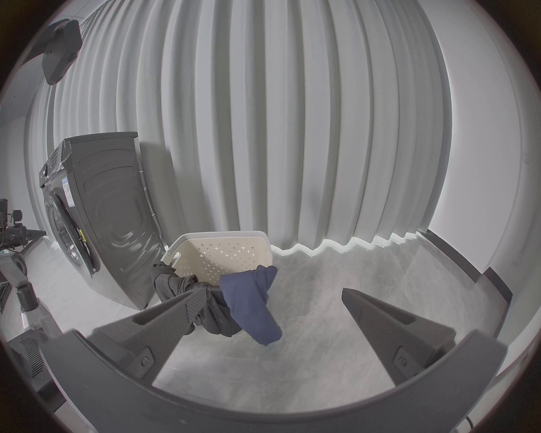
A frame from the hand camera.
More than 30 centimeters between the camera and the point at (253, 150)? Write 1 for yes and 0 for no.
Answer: 1
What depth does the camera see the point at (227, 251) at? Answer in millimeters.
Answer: 623 millimeters from the camera.
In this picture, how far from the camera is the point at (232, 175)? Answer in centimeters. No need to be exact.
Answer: 80 centimeters.
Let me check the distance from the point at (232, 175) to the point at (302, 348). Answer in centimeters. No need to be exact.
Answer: About 90 centimeters.
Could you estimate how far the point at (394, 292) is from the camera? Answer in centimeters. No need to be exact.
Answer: Somewhere near 61 centimeters.
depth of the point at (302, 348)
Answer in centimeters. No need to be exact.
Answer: Around 45 centimeters.
